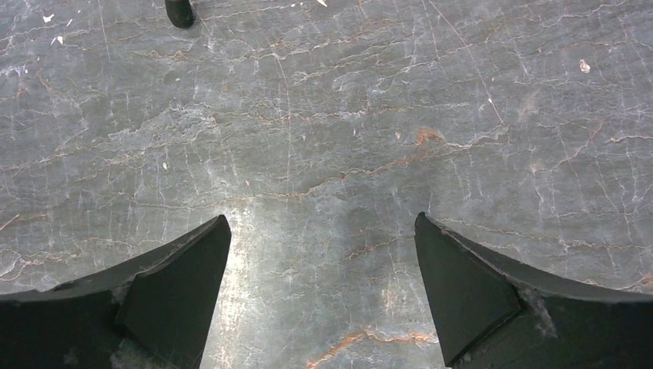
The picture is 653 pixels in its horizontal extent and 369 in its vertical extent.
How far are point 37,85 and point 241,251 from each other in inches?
9.53

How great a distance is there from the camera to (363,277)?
0.25m

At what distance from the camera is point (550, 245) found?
0.771ft

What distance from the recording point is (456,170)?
24.7 centimetres

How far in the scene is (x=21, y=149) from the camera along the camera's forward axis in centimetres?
29.3

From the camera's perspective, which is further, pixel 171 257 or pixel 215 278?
pixel 215 278

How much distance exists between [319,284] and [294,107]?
140mm

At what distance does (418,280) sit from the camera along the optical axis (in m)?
0.24

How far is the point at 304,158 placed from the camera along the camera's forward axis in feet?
0.86

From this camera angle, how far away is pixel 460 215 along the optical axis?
0.800 feet

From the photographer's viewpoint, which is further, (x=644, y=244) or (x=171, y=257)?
(x=644, y=244)

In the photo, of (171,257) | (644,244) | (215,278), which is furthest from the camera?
(644,244)

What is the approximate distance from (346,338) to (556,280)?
0.19 metres

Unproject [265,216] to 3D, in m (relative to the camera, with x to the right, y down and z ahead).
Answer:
(-0.047, 0.024, 0.261)

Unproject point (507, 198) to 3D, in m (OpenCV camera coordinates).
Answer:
(0.133, 0.010, 0.241)

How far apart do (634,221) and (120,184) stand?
391mm

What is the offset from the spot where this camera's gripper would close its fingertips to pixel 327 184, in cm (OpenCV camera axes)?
(0.4, -1.8, 10.8)

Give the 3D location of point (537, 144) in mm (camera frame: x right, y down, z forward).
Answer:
(156, -30, 242)

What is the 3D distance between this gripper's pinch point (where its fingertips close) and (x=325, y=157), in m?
0.12

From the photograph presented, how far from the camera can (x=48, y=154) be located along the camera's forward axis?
0.29 meters

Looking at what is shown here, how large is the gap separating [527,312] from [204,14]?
1.021ft

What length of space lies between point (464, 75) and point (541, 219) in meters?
0.12

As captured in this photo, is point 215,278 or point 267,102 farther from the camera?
point 267,102

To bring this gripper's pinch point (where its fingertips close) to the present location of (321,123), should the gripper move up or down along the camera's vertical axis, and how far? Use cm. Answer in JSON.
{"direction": "up", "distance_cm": 6.6}

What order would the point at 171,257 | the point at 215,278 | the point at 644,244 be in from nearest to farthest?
the point at 171,257, the point at 215,278, the point at 644,244

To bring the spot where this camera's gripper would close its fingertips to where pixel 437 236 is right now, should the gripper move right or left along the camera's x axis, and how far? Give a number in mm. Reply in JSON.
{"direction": "right", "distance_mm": 43}

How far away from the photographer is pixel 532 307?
0.216 feet
